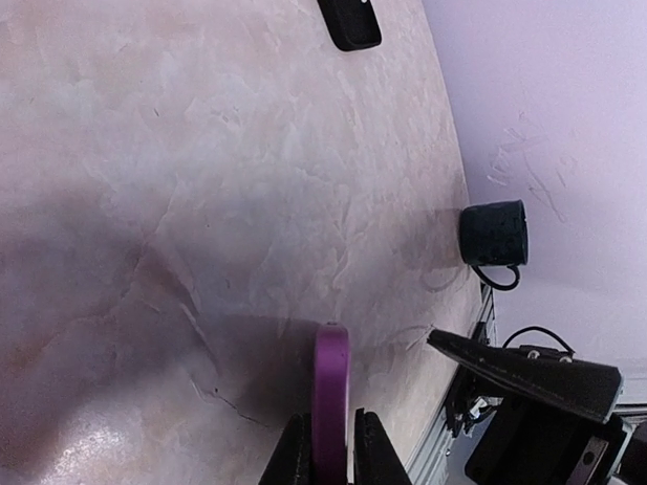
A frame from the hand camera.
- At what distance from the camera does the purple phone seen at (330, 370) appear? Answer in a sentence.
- The camera is 75mm from the purple phone seen at (330, 370).
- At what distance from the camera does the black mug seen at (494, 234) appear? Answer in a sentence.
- The camera is 438mm from the black mug seen at (494, 234).
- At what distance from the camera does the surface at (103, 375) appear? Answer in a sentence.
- The camera is 108mm from the surface at (103, 375).
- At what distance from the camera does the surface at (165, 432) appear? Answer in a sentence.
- The camera is 124mm from the surface at (165, 432).
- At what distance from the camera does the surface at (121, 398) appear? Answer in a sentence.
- The camera is 111mm from the surface at (121, 398).
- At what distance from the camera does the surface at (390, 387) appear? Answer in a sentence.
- The camera is 280mm from the surface at (390, 387).
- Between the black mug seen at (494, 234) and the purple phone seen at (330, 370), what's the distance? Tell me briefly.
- Just about 425mm.
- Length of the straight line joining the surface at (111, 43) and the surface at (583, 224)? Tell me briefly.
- approx 656mm
